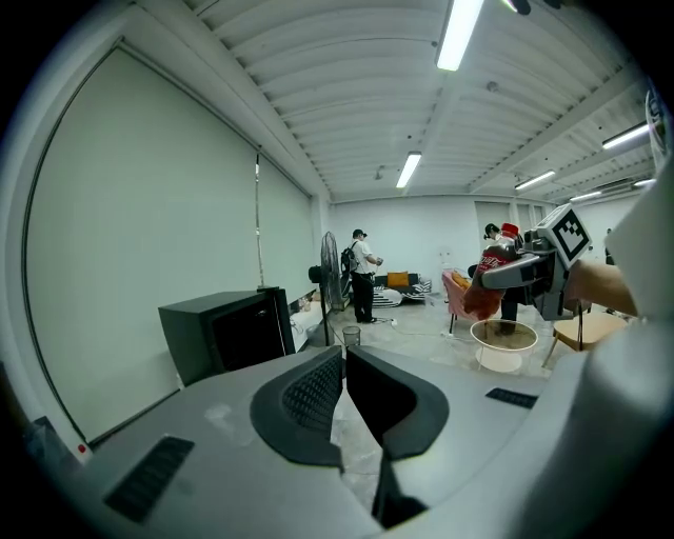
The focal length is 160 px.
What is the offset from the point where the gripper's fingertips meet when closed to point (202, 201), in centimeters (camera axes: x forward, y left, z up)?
(74.6, 95.5, 53.1)

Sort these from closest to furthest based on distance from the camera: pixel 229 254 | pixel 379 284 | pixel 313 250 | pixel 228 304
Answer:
1. pixel 228 304
2. pixel 229 254
3. pixel 313 250
4. pixel 379 284

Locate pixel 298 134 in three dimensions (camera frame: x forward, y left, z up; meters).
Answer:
(1.625, 0.512, 1.728)

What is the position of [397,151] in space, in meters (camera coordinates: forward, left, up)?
(2.067, -0.919, 1.868)

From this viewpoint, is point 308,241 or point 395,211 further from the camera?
point 395,211

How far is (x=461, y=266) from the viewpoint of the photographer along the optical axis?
3470 mm

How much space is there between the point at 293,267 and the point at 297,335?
37.89 inches

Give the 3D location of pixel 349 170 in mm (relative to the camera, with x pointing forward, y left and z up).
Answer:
(2628, -187, 1835)

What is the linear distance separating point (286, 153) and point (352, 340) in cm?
241.3

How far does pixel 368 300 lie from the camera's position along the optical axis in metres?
2.565

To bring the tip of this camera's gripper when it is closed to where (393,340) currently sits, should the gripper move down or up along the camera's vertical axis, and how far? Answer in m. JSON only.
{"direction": "down", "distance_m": 0.876}

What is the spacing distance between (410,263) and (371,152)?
2659 mm

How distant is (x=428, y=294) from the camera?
10.171 feet

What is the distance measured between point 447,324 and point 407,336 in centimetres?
71.6

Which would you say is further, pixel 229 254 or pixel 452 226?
pixel 452 226

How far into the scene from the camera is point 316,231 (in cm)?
310.6

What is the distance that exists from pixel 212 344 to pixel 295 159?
7.549 ft

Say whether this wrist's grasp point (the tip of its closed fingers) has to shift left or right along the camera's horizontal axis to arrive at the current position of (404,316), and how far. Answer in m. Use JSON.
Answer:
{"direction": "right", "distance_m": 1.174}

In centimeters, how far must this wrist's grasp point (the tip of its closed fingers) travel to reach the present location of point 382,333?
232.6

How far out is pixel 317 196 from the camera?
302.2 centimetres

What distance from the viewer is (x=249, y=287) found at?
1.354 m

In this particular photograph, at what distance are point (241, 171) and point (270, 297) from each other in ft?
4.388

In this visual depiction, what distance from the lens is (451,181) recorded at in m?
2.971

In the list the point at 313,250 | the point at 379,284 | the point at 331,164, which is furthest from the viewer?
the point at 379,284

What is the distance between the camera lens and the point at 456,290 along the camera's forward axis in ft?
5.642

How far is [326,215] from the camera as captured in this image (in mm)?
3505

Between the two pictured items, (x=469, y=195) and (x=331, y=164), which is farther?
(x=469, y=195)
